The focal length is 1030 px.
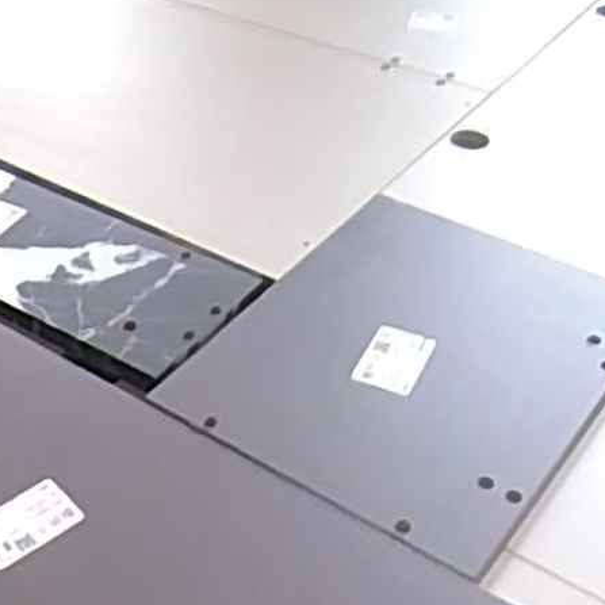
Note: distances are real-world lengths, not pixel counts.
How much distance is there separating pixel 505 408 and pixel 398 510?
118mm

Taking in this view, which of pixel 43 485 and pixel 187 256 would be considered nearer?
pixel 43 485

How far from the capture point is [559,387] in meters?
0.71

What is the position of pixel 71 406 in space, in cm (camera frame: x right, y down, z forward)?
(-15.8, 7.1, 68.8)

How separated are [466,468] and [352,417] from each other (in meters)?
0.08

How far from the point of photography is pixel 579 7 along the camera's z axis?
3.947ft

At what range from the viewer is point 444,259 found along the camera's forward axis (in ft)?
2.71

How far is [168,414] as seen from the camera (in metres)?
0.67

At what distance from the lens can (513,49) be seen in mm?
1116

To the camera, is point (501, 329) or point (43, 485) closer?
point (43, 485)

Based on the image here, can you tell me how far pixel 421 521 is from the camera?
2.010ft

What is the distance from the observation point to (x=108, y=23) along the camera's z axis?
1144 mm

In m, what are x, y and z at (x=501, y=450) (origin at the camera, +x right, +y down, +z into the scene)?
(0.124, 0.093, 0.659)

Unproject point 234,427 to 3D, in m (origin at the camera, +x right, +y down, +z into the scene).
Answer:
(-0.044, 0.081, 0.665)

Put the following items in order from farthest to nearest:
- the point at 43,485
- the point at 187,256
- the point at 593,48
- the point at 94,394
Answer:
the point at 593,48 > the point at 187,256 > the point at 94,394 > the point at 43,485

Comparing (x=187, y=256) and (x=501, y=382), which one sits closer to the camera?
(x=501, y=382)

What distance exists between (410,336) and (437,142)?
0.28 meters

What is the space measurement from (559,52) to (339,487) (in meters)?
0.67

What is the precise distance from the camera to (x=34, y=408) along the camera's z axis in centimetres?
69.6

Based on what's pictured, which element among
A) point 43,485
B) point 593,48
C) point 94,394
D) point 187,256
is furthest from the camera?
point 593,48

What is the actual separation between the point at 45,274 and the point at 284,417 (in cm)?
24.0

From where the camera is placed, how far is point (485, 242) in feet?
2.81

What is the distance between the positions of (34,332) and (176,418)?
0.15 m
